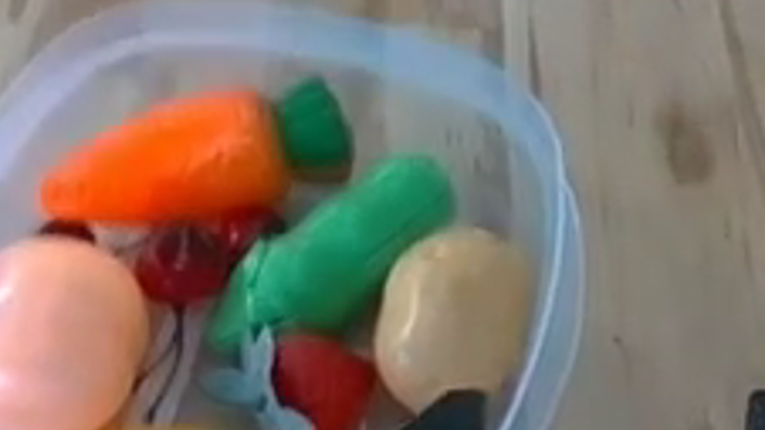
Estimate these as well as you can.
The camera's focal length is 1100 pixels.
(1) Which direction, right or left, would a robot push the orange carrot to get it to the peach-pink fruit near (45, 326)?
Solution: Left
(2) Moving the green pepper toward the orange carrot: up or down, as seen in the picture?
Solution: Up
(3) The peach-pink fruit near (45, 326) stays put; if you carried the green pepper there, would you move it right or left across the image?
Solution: Left
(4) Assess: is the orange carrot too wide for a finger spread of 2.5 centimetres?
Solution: Yes
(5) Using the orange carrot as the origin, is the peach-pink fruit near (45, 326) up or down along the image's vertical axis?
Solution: Down
